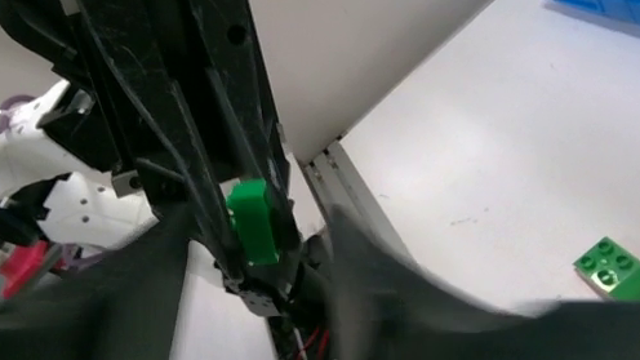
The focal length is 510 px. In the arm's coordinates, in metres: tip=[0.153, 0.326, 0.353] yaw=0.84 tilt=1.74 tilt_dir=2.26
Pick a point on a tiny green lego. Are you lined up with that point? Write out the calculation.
Tiny green lego: pixel (248, 205)
Spot straight below the gripper: (258, 216)
Gap right in the image ~ 0.001 m
Gap up in the image ~ -0.001 m
Image right, in the arm's axes = (cos(yaw), sin(yaw)) = (cos(0.84), sin(0.84)) = (0.667, 0.745)
Image up, in the arm's axes = (-sin(yaw), cos(yaw)) = (-0.745, 0.667)
Move = gap right * image right + gap up * image up = 0.001 * (0.667, 0.745) + (-0.001) * (-0.745, 0.667) = (0.001, 0.000) m
New position = tip + move = (0.153, 0.326) + (0.001, 0.000) = (0.154, 0.326) m
Distance to move = sqrt(0.001**2 + 0.000**2) = 0.001 m
Lined up (within 0.02 m)? 0.001 < 0.02, so yes
